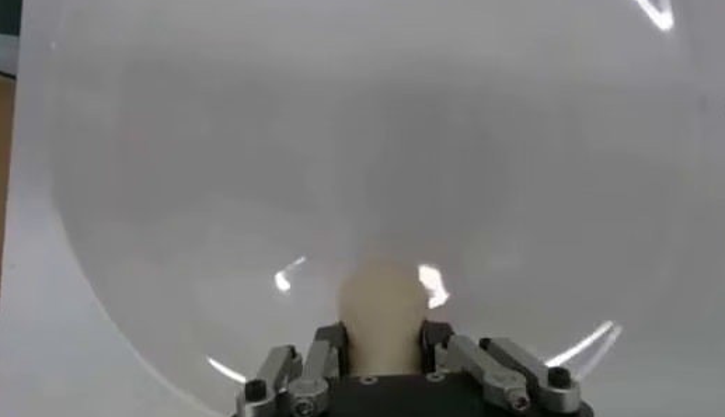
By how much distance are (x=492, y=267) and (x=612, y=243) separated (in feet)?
0.217

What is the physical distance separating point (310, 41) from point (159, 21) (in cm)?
7.3

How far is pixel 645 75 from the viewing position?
0.245 meters

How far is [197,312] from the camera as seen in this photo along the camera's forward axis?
234 millimetres

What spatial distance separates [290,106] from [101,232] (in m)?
0.114

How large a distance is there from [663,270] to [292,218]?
0.207 m

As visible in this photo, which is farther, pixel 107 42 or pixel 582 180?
pixel 582 180

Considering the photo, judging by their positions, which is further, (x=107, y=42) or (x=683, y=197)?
(x=683, y=197)

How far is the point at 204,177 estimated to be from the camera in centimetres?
23.7

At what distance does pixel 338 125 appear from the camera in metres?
0.243

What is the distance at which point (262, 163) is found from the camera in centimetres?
24.0

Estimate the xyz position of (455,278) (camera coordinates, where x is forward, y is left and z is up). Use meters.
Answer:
(0.247, -0.050, -0.038)

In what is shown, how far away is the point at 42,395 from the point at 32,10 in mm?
195

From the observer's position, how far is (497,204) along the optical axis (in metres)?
0.248

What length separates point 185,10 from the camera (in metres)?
0.228

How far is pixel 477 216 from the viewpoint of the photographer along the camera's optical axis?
248 mm

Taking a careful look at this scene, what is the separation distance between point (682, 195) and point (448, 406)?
0.197 meters

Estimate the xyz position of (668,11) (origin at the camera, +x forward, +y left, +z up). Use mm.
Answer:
(248, -163, 104)

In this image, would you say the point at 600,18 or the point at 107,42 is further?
the point at 600,18

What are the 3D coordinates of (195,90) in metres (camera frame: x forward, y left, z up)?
(0.232, 0.083, 0.058)

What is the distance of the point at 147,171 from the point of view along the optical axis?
231 millimetres
